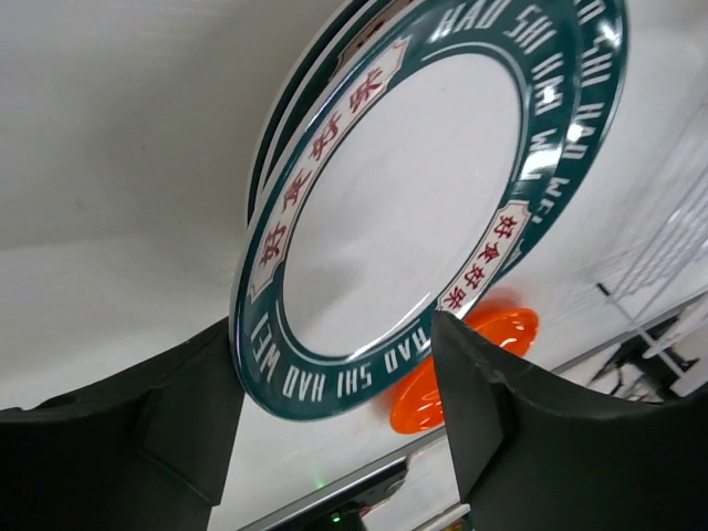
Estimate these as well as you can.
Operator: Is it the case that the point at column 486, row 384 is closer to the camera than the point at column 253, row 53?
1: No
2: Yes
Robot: 2
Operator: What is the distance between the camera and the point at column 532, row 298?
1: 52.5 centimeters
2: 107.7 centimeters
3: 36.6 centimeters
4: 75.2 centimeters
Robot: 3
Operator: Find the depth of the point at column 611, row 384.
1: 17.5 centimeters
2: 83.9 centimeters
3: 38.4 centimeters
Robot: 2
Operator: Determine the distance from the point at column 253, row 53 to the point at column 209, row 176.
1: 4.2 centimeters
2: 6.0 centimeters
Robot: 1
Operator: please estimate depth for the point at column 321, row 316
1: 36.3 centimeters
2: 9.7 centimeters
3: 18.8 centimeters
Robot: 3
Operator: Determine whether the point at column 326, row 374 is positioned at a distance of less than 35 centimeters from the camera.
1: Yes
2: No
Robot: 1
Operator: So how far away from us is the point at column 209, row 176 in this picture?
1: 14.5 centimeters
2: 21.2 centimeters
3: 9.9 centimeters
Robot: 1
